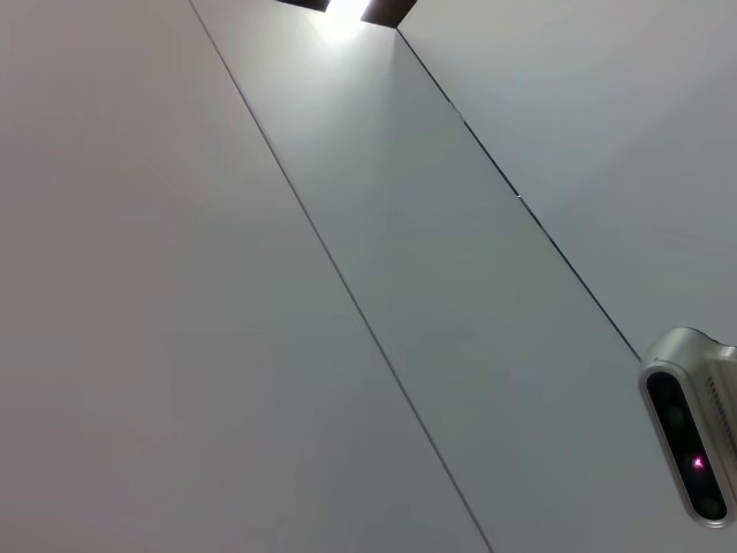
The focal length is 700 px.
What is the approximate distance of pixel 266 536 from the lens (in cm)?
46.7

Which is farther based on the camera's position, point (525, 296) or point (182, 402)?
point (525, 296)

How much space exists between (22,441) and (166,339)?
124 mm

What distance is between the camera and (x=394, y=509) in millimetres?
517

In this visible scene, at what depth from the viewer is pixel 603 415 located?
2.217 feet

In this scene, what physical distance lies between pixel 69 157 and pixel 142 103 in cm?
10.0

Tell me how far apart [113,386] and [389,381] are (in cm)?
21.9

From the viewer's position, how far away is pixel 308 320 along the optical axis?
591mm

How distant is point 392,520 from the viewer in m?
0.51

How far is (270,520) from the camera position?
474mm

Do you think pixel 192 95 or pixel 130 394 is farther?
pixel 192 95

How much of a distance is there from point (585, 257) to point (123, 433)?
0.55 metres

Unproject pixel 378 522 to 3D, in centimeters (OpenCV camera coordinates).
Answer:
(1.2, 17.4, 50.5)

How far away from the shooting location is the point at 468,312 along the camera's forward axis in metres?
0.68

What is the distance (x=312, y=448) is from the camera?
0.52 m

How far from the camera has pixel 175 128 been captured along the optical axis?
2.168ft

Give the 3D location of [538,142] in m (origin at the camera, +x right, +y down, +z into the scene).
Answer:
(0.220, -0.170, 0.872)

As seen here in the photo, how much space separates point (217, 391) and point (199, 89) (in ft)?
1.10

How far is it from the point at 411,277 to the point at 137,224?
25.6 centimetres

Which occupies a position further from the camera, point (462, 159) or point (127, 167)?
point (462, 159)

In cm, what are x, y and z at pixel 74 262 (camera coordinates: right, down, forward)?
(-21.6, -1.3, 53.4)
